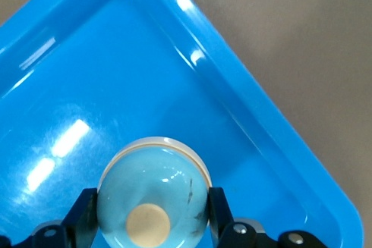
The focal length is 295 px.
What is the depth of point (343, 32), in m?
0.207
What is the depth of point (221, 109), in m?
0.212
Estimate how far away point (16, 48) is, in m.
0.189
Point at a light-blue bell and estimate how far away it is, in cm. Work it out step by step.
Position in the image: (152, 203)
Edges: (98, 196), (205, 207)
Apparent span = sqrt((205 - 98)**2 + (207 - 196)**2) = 108 px
True span ~ 5.2 cm
Depth = focal length * true span / apparent span = 295 * 5.2 / 108 = 14.2 cm
